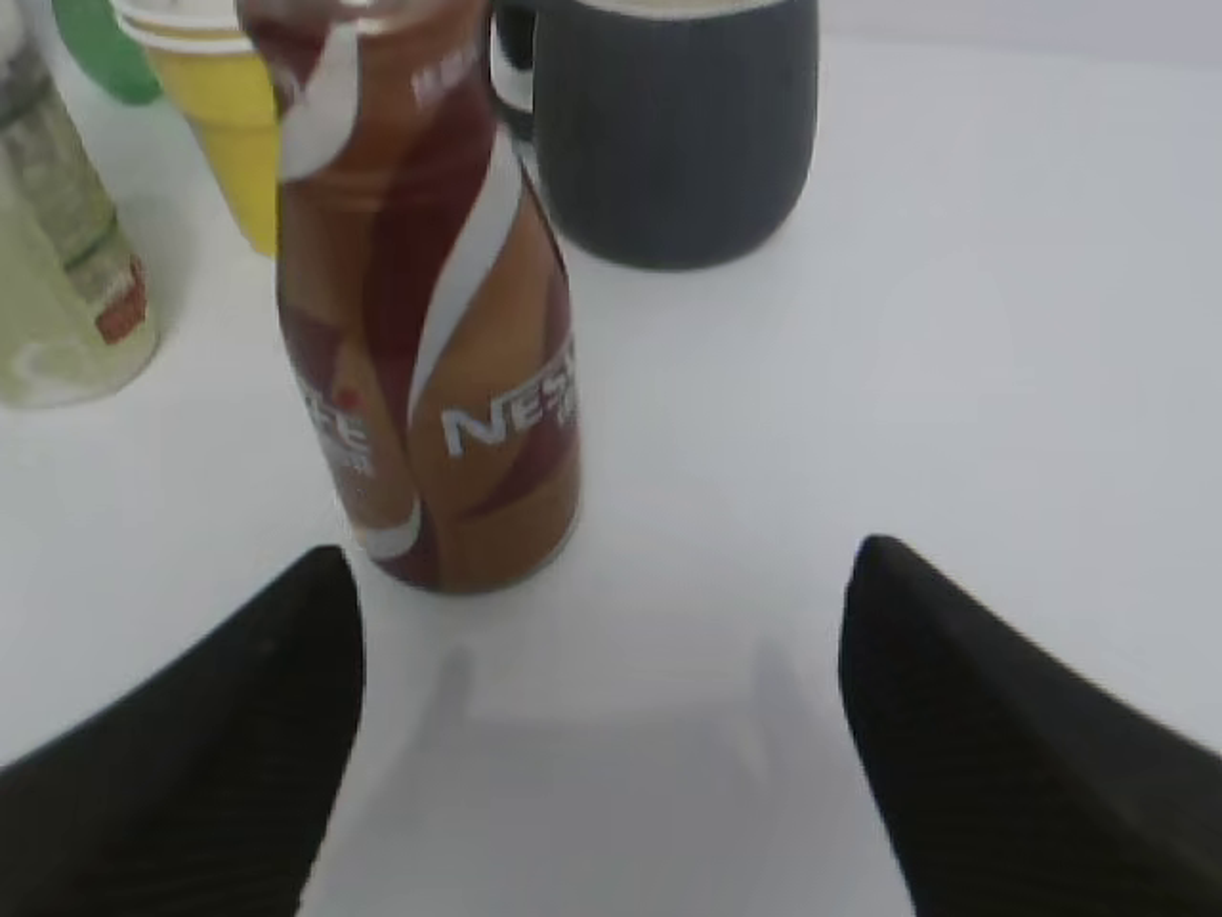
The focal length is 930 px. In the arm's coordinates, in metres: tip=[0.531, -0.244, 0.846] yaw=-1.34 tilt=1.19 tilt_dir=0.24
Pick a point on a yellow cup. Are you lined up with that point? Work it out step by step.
Yellow cup: pixel (214, 77)
Where the gripper would land if lowered straight down: (611, 839)
Offset right in the picture: about -0.100 m
Offset up in the picture: about 0.176 m
Picture right, in the arm's axes = (cos(yaw), sin(yaw)) = (cos(-1.34), sin(-1.34)) = (0.229, -0.973)
Picture up, in the arm's axes = (-sin(yaw), cos(yaw)) = (0.973, 0.229)
Move = offset right * picture right + offset up * picture up = -0.100 * (0.229, -0.973) + 0.176 * (0.973, 0.229) = (0.148, 0.138) m
Target = tip + move = (0.531, -0.244) + (0.148, 0.138) = (0.679, -0.106) m
Length of the move = sqrt(0.148^2 + 0.138^2) = 0.202 m
Lined up (within 0.02 m)? 0.202 >= 0.02, so no
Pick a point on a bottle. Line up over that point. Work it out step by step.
Bottle: pixel (422, 285)
Where the gripper would land if lowered straight down: (611, 839)
Offset right in the picture: about -0.028 m
Offset up in the picture: about 0.056 m
Picture right, in the arm's axes = (cos(yaw), sin(yaw)) = (cos(-1.34), sin(-1.34)) = (0.229, -0.973)
Picture up, in the arm's axes = (-sin(yaw), cos(yaw)) = (0.973, 0.229)
Move = offset right * picture right + offset up * picture up = -0.028 * (0.229, -0.973) + 0.056 * (0.973, 0.229) = (0.048, 0.040) m
Target = tip + move = (0.531, -0.244) + (0.048, 0.040) = (0.579, -0.204) m
Length of the move = sqrt(0.048^2 + 0.040^2) = 0.062 m
Already lined up (within 0.02 m)? 0.062 >= 0.02, so no
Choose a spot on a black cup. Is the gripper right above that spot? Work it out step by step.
Black cup: pixel (676, 106)
Where the gripper would land if lowered straight down: (611, 839)
Offset right in the picture: about 0.021 m
Offset up in the picture: about 0.169 m
Picture right, in the arm's axes = (cos(yaw), sin(yaw)) = (cos(-1.34), sin(-1.34)) = (0.229, -0.973)
Picture up, in the arm's axes = (-sin(yaw), cos(yaw)) = (0.973, 0.229)
Move = offset right * picture right + offset up * picture up = 0.021 * (0.229, -0.973) + 0.169 * (0.973, 0.229) = (0.169, 0.018) m
Target = tip + move = (0.531, -0.244) + (0.169, 0.018) = (0.700, -0.226) m
Length of the move = sqrt(0.169^2 + 0.018^2) = 0.170 m
Lined up (within 0.02 m)? 0.170 >= 0.02, so no
